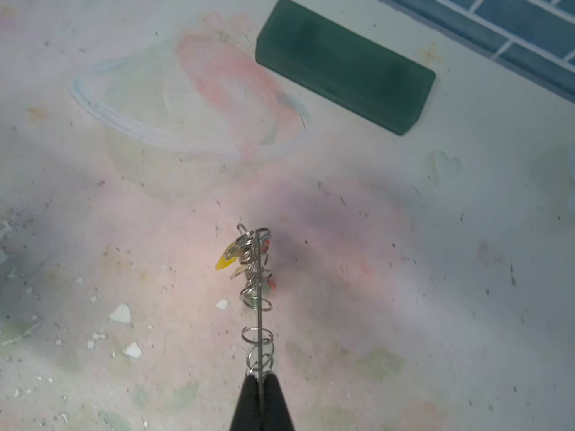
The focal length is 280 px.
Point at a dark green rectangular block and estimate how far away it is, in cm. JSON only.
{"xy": [332, 60], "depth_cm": 31.3}
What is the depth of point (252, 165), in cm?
31.3
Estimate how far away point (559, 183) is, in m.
0.329
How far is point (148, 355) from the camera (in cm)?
27.3
